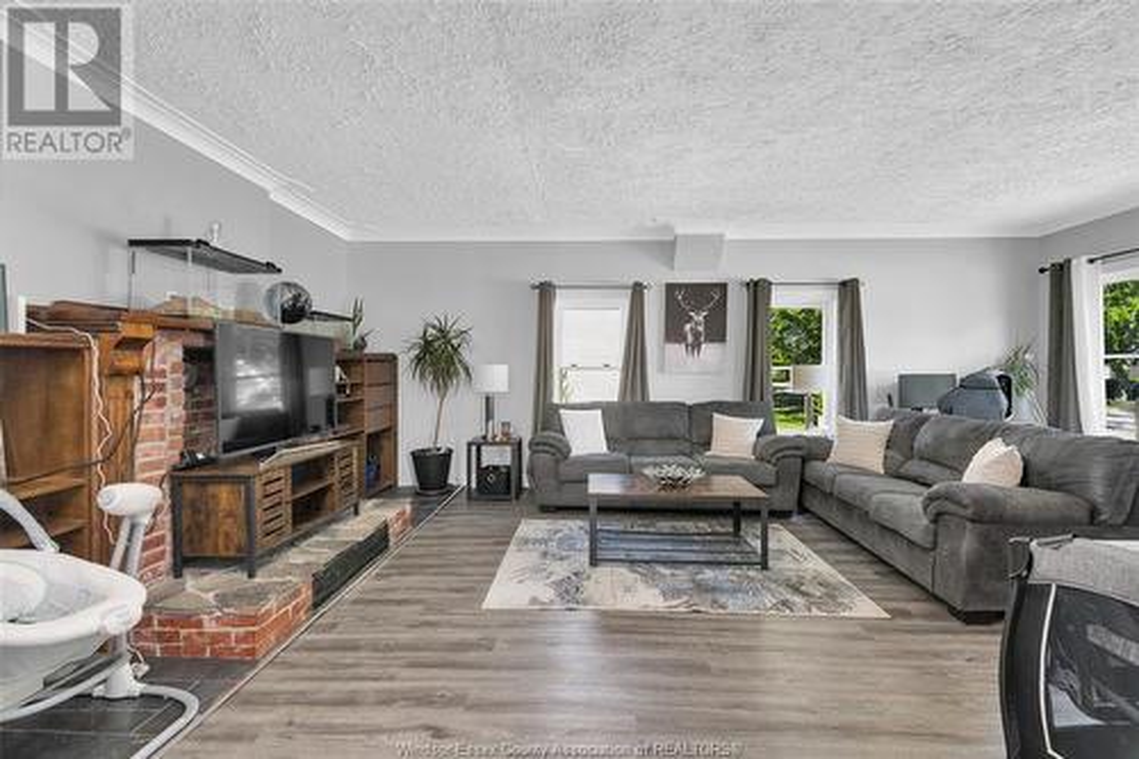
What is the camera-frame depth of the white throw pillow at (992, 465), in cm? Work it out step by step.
Edge pixels: (962, 474), (1023, 474)
True span parallel to the image plane ≈ 35.4 cm
Apparent span = 1023 − 962 = 61 px
Focal length ≈ 550 px
Distance = focal length × true span ÷ apparent span = 550 × 35.4 ÷ 61 = 319.2 cm
